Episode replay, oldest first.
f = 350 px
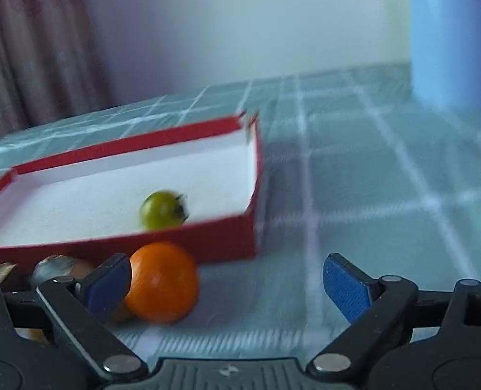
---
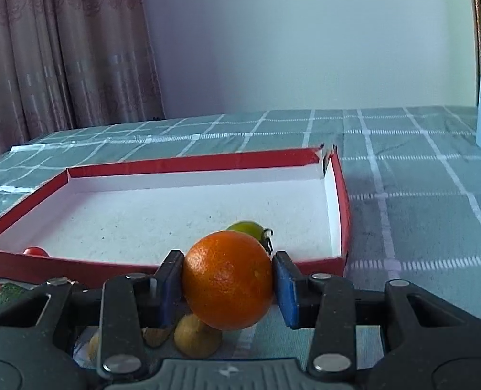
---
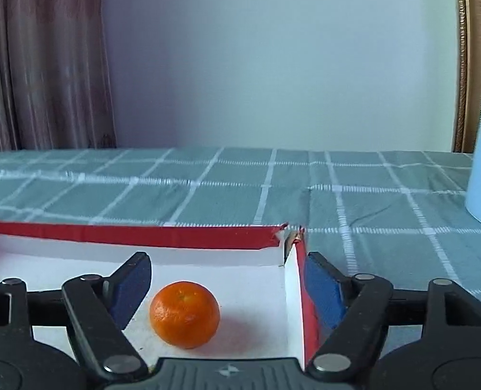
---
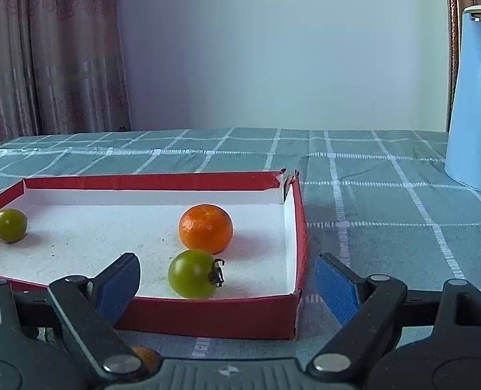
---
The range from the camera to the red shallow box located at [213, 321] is 19.4 centimetres.
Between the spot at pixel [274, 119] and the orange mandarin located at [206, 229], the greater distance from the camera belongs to the spot at pixel [274, 119].
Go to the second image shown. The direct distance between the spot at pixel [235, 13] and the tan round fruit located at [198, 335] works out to 120.5 centimetres.
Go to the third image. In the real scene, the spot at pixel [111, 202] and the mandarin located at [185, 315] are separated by 26.4 centimetres, point to point.
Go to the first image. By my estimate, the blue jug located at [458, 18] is 32.2 centimetres from the camera.
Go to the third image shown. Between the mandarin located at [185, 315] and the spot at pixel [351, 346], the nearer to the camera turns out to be the spot at pixel [351, 346].
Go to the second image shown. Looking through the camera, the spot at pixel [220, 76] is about 129.2 centimetres away.
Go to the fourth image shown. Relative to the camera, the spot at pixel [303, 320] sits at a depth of 21.3 centimetres.
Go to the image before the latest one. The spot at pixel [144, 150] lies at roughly 62.7 centimetres from the camera.
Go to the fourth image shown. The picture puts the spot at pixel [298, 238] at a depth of 25.6 centimetres.
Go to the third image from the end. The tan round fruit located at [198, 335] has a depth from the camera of 17.7 centimetres.
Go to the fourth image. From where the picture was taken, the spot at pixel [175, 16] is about 118.4 centimetres away.
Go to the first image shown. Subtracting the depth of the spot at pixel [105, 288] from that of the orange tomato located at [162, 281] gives 6.8 centimetres.
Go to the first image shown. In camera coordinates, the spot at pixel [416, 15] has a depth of 38.3 centimetres.
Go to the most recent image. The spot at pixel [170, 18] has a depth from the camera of 119.5 centimetres.
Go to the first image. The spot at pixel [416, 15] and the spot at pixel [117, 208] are 42.8 centimetres apart.
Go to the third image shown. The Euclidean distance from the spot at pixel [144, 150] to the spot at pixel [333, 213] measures 38.3 centimetres.
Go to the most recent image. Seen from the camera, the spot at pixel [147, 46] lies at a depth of 128.1 centimetres.
